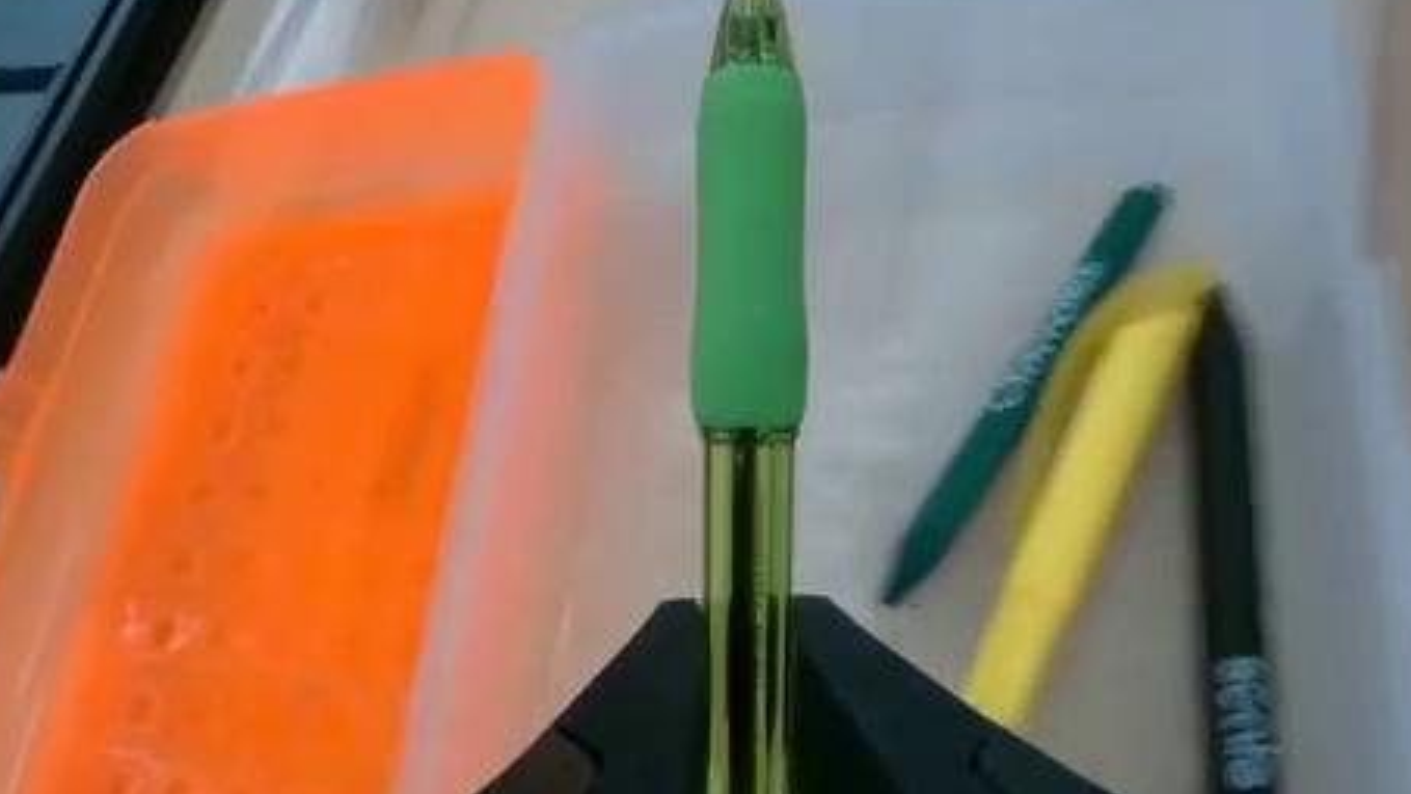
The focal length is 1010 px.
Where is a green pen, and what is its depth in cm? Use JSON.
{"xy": [976, 465], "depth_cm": 17.2}
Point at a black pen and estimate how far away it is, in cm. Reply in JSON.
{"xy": [1247, 767], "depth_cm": 14.0}
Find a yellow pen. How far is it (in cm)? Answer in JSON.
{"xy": [1135, 344], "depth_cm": 16.3}
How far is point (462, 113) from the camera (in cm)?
22.9
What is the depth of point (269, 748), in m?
0.208
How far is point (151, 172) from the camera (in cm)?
26.2
